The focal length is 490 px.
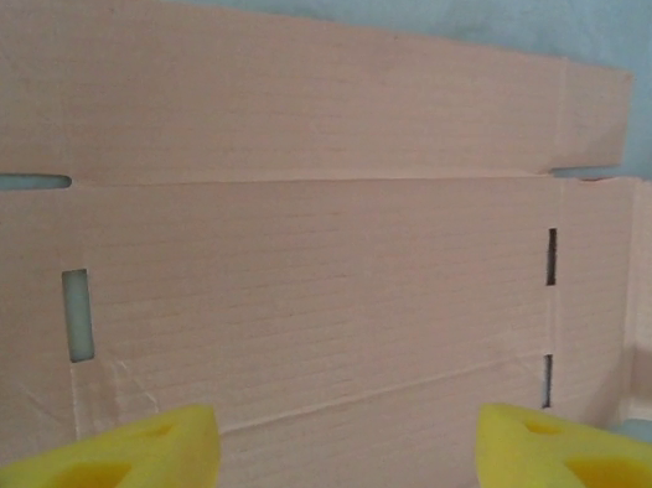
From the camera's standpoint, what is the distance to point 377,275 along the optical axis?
140 millimetres

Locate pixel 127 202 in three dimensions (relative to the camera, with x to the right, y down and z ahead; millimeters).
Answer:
(-45, -9, 110)

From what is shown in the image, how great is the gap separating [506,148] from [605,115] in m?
0.055

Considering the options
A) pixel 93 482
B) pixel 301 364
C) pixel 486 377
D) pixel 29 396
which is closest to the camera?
pixel 93 482

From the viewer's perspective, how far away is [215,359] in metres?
0.121

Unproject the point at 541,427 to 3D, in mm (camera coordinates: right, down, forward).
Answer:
(35, 30, 76)

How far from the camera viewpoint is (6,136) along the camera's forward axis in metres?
0.100

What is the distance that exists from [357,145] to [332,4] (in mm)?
38

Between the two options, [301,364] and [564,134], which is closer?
[301,364]

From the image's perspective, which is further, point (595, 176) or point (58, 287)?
point (595, 176)

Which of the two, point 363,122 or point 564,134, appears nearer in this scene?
point 363,122

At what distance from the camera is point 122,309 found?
0.111 meters

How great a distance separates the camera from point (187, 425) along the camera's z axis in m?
0.080

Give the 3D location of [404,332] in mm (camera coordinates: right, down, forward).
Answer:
(24, 27, 145)

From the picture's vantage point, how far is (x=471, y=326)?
0.157 m

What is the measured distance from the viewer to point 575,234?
169 millimetres

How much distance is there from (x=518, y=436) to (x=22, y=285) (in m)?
0.100

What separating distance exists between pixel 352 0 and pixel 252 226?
67mm

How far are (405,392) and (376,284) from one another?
1.40 inches

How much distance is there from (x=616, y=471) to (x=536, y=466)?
14 millimetres

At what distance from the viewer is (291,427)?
131 mm

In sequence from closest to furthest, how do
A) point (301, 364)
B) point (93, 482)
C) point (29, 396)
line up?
1. point (93, 482)
2. point (29, 396)
3. point (301, 364)

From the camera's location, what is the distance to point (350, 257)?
13.6 cm
